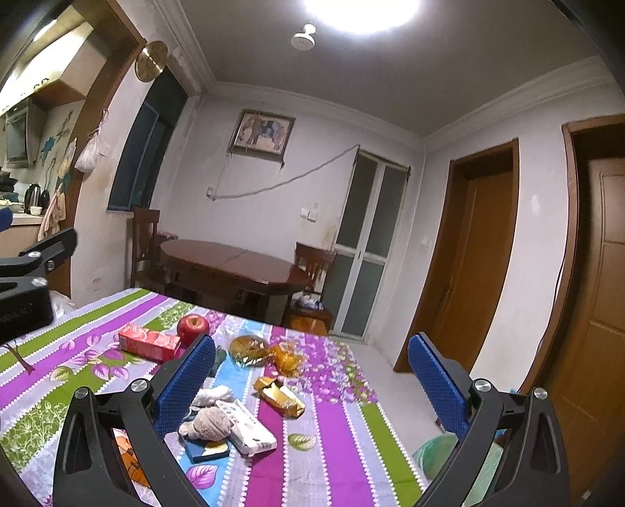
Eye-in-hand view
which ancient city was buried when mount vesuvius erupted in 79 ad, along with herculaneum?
pompeii was buried in that eruption.
Need depth of the crumpled grey wad at [207, 423] from the camera. Give it in meters. Answer in JSON.
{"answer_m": 0.24}
Are the camera and the white tissue pack at [246, 427] less than 0.2 m apart? Answer in JSON.
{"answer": false}
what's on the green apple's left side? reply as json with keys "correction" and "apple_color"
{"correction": "the apple isn't green, it's red, and a red and pink box is to its left", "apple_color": "red"}
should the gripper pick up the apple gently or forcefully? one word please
gently
The gold wrapper at [279, 396] and point [377, 101]: which one is nearer to the camera? Answer in JSON.
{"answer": "gold wrapper at [279, 396]"}
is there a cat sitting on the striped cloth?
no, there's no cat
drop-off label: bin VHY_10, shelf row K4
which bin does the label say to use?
the label says to use bin VHY_10.
Tell me if point [131, 206] is farther away than point [197, 377]. Answer in JSON.
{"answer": true}
